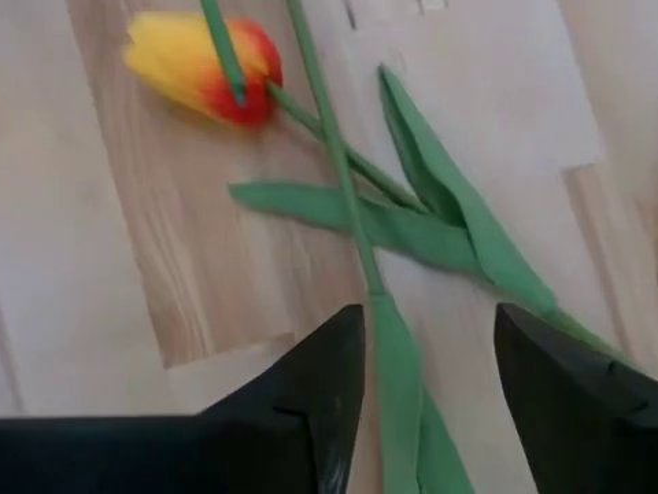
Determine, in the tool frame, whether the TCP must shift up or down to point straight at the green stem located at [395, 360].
down

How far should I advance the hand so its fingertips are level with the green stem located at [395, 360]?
approximately 3 centimetres

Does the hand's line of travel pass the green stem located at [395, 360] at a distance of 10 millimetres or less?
no

